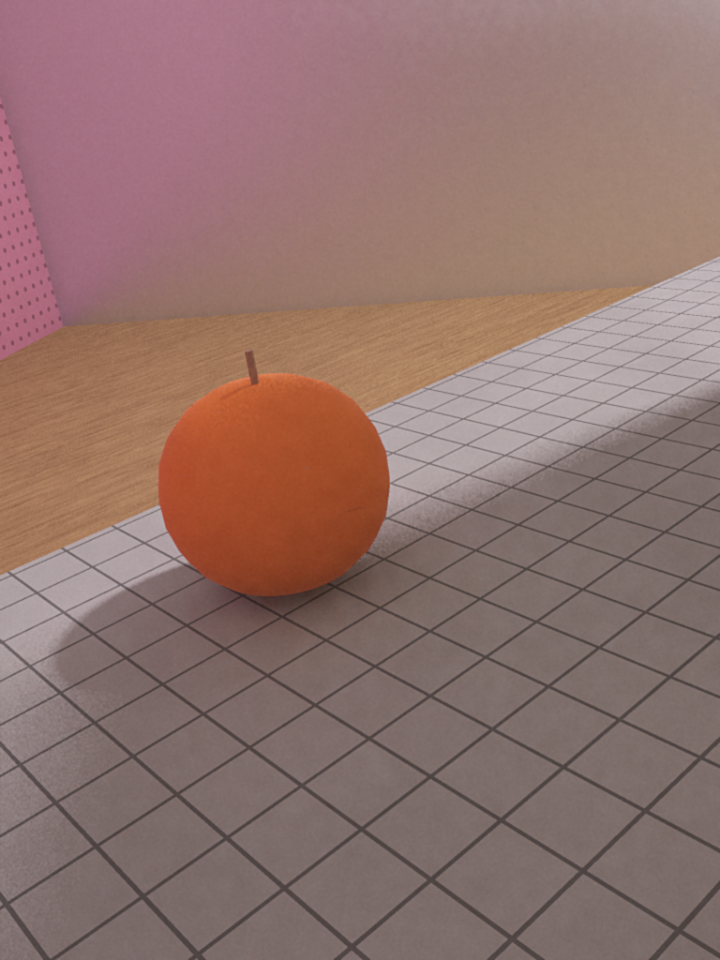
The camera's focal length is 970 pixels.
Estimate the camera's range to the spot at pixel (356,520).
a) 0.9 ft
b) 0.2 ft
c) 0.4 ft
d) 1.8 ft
a)
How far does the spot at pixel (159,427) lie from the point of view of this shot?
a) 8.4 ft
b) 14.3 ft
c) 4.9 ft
a)
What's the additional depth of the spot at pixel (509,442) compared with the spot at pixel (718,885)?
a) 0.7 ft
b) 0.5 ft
a)
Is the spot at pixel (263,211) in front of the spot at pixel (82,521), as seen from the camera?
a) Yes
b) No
b)
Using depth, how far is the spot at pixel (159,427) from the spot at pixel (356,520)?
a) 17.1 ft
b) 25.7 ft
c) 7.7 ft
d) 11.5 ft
c)
